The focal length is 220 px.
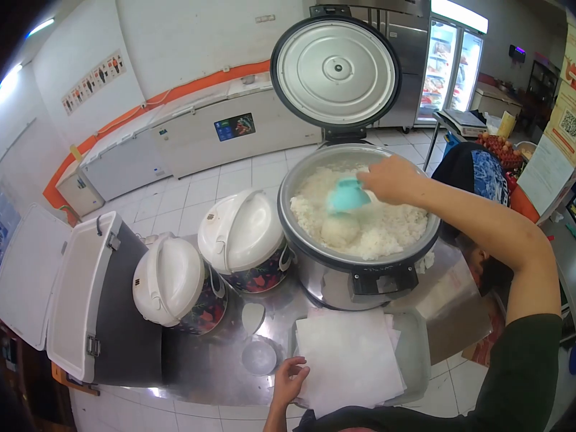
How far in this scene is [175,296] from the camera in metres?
0.47

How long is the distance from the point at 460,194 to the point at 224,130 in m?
2.35

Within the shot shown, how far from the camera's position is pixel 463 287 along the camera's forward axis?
1173 millimetres

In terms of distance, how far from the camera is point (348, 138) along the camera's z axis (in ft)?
1.93

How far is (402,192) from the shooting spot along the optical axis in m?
0.32

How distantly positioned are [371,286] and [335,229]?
0.471 feet

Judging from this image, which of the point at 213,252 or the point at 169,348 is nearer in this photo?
the point at 213,252

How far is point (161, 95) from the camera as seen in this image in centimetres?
241.9

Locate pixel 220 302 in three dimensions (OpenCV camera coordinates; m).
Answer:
(-0.202, 0.251, 0.595)

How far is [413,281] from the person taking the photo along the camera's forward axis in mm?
326

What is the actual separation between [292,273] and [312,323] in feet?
0.58

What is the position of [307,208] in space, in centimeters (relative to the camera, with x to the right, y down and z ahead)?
(4.0, -1.5, 45.9)

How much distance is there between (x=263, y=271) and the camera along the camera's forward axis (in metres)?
0.56

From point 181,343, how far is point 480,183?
121.1 cm

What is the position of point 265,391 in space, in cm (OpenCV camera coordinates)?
(-7.6, 48.7, 47.6)

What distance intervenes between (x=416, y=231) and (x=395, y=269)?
93 millimetres

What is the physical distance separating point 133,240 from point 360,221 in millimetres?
628

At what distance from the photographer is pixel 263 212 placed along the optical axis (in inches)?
22.88

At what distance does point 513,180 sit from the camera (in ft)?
2.15
